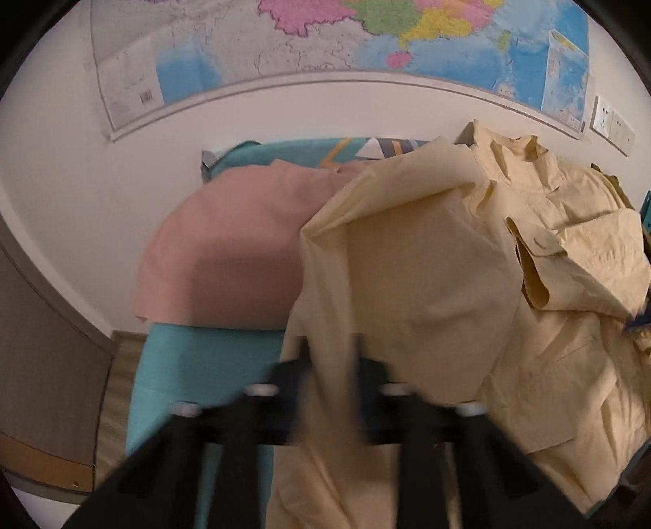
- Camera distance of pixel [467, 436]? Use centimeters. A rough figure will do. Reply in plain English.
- Looking through the camera, pixel [467, 436] is about 6 cm away.
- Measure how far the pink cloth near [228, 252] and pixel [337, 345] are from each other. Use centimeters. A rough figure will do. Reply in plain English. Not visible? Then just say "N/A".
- Taking depth into account, the pink cloth near [228, 252] and pixel [337, 345] are 14 cm apart.
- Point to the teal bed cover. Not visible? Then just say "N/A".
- [195, 366]
